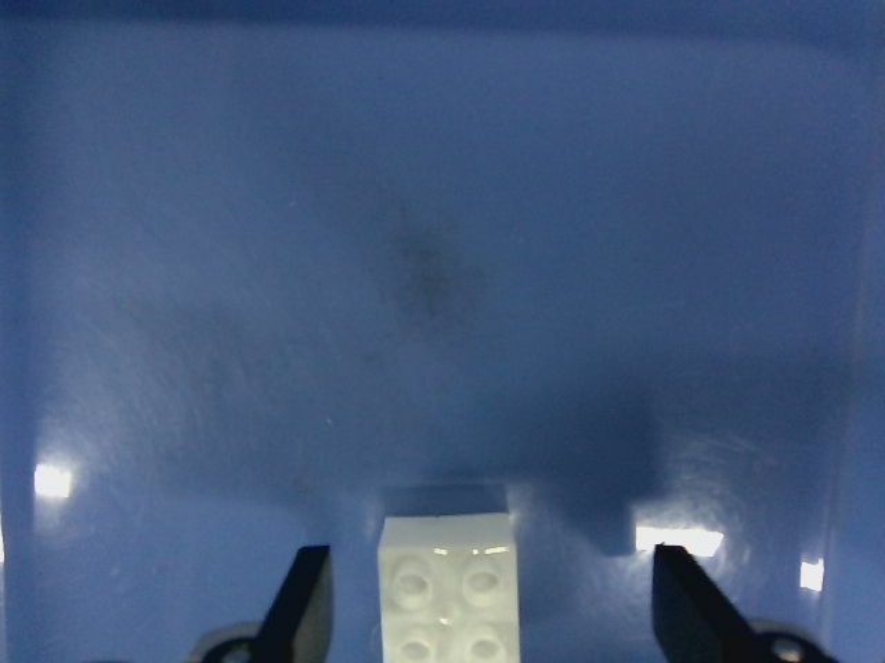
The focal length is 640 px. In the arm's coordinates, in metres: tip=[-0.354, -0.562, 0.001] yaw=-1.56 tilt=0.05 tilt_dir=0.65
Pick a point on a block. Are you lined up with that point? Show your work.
Block: at (447, 567)
Where the gripper would land: (495, 563)
Error right in the image ≈ -0.011 m
Error up in the image ≈ 0.006 m
Image right, in the arm's axes = (cos(yaw), sin(yaw)) = (cos(-1.56), sin(-1.56)) = (0.011, -1.000)
Image up, in the arm's axes = (-sin(yaw), cos(yaw)) = (1.000, 0.011)
Move = error right · image right + error up · image up = -0.011 · (0.011, -1.000) + 0.006 · (1.000, 0.011) = (0.006, 0.011) m
New position = tip + move = (-0.354, -0.562) + (0.006, 0.011) = (-0.348, -0.551) m
Length of the move = √(0.006² + 0.011²) = 0.013 m
Lined up (within 0.02 m)? 0.013 < 0.02, so yes
